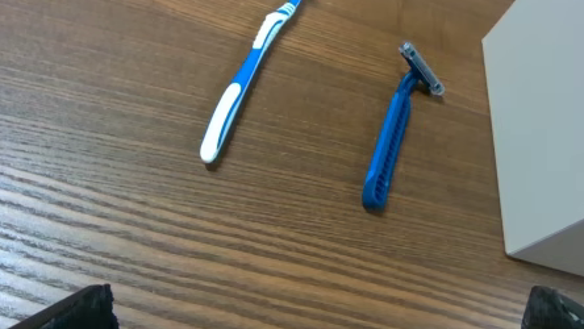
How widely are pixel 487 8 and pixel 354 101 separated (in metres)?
0.19

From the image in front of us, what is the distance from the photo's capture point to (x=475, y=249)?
23.2cm

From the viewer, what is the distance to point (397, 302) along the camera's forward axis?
207mm

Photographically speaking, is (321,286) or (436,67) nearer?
(321,286)

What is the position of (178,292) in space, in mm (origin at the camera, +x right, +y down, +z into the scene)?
(-48, 55, 186)

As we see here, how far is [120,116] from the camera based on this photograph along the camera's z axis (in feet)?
0.72

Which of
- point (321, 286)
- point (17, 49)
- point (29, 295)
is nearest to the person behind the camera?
point (29, 295)

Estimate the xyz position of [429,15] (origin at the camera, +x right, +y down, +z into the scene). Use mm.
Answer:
(110, -119, 331)

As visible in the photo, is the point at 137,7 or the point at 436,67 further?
the point at 436,67

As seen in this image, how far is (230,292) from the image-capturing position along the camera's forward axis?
0.19 m

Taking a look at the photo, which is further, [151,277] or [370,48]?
[370,48]

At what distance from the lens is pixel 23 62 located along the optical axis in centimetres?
22.2

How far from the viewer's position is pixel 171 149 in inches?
8.59

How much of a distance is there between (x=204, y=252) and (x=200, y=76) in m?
0.10

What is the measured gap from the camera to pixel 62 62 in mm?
228

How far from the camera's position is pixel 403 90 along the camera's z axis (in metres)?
0.27

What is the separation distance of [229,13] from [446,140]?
0.529 feet

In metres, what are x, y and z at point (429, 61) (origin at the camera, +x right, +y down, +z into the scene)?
(0.100, -0.075, 0.302)

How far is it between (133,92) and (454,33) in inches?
9.53

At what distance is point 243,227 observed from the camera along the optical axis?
0.681 ft

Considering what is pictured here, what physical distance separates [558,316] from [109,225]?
0.570 ft

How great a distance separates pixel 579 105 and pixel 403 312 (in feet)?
0.46

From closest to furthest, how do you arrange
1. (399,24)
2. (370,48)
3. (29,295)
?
(29,295) < (370,48) < (399,24)
